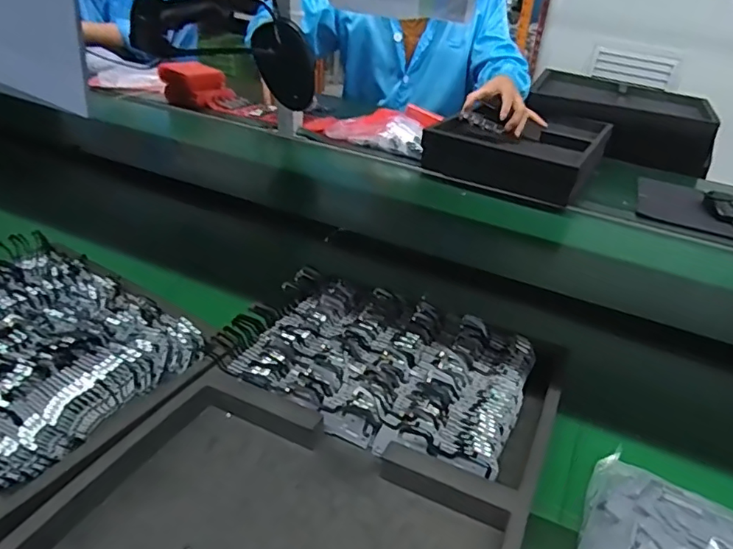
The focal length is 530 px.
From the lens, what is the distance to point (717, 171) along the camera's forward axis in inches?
92.18

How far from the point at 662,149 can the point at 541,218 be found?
44.3 centimetres

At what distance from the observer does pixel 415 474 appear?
395 mm

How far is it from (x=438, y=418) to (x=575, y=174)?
601 millimetres

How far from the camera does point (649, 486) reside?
1.251ft

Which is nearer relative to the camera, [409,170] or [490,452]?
[490,452]

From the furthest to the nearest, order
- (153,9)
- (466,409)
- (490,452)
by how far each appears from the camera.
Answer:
(153,9) > (466,409) > (490,452)

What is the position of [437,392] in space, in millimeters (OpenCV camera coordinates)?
(64, 106, 461)

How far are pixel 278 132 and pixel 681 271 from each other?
2.746 ft

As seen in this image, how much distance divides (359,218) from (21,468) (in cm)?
87.6

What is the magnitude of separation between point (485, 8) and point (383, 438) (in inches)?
49.83

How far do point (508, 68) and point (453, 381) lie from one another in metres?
0.930

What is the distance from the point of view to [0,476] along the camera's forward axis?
0.404 meters

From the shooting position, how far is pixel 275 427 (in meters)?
0.454

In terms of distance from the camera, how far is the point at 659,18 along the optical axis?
223.6 cm

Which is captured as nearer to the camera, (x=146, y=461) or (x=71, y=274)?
(x=146, y=461)

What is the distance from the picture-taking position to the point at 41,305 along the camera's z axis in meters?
0.543

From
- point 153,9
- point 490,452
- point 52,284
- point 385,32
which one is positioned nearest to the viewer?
point 490,452

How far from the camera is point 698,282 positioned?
83.8 centimetres

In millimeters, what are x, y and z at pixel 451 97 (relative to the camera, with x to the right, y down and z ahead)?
(227, -467, 1399)

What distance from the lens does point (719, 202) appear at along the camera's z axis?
35.95 inches

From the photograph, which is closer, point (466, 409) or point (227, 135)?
point (466, 409)

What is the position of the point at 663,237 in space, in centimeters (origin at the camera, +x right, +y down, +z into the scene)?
(51.0, -6.4, 86.5)
